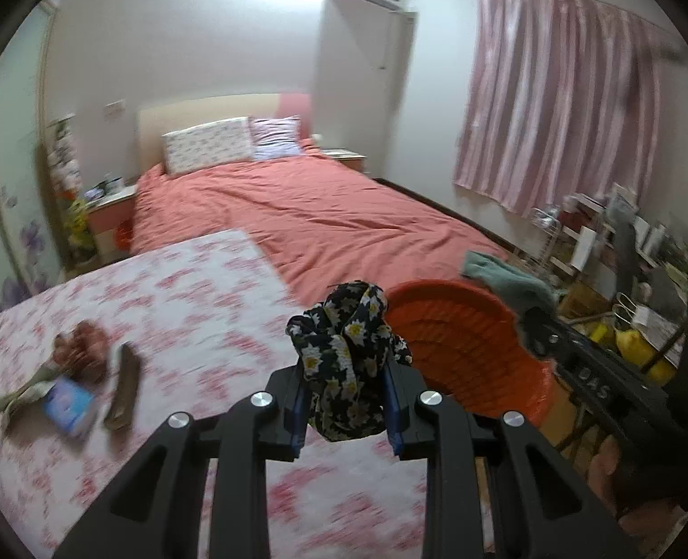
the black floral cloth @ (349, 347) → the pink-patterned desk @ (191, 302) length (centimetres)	29.6
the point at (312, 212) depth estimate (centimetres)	120.7
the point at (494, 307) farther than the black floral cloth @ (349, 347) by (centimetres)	29.3
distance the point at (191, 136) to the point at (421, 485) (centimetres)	214.4
